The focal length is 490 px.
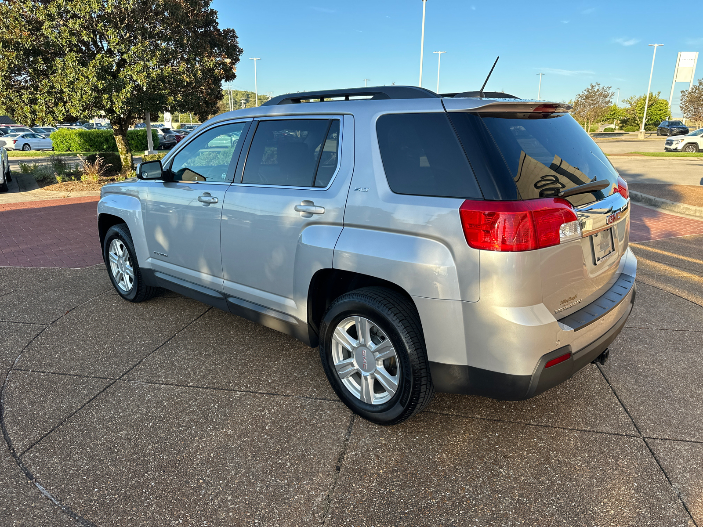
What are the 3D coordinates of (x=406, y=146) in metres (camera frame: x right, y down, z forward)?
(0.30, -0.63, 2.66)

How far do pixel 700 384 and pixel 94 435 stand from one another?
399cm

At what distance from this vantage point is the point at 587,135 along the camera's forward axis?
3.17 metres

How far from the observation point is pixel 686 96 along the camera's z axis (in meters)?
45.6

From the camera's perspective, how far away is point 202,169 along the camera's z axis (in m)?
4.02

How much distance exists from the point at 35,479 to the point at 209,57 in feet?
51.1

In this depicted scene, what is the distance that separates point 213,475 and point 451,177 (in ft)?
6.47

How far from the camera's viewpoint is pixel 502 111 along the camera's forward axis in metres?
2.54

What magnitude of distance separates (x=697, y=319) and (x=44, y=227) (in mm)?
9959

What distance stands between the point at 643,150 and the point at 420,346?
34.6m

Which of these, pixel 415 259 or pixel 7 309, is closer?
pixel 415 259

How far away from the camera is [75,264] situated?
258 inches

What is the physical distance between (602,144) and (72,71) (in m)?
38.7

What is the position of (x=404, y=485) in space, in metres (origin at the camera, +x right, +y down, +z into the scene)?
(0.27, 1.13, 2.51)

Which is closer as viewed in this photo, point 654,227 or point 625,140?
point 654,227

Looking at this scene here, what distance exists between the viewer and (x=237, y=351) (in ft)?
13.0

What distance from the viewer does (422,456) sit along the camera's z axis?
272cm

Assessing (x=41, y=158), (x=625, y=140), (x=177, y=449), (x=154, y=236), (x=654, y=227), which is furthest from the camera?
(x=625, y=140)

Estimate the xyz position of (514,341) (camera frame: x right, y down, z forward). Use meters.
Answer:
(0.77, 0.37, 2.32)

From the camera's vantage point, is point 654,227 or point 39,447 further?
point 654,227

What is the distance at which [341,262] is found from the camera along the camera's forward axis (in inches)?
111

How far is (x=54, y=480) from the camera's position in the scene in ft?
8.39

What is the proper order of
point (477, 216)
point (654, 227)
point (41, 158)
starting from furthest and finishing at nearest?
point (41, 158)
point (654, 227)
point (477, 216)
